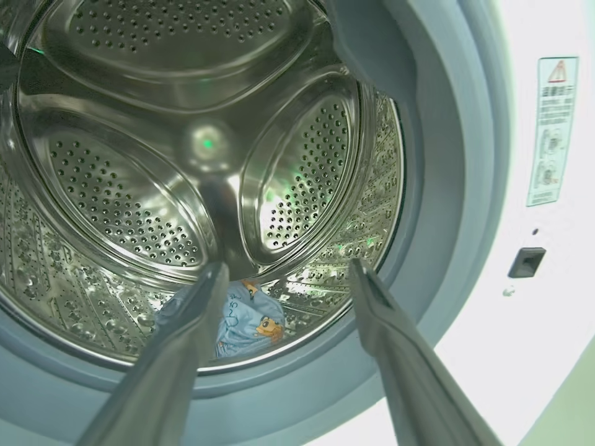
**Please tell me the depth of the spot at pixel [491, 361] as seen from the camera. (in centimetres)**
23.0 cm

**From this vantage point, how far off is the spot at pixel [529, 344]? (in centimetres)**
22.1 cm

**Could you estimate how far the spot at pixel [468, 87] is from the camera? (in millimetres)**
134 mm

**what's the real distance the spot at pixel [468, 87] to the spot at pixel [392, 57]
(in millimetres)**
46 mm

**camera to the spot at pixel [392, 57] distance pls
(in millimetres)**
160 mm

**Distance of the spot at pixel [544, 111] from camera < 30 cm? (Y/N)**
Y

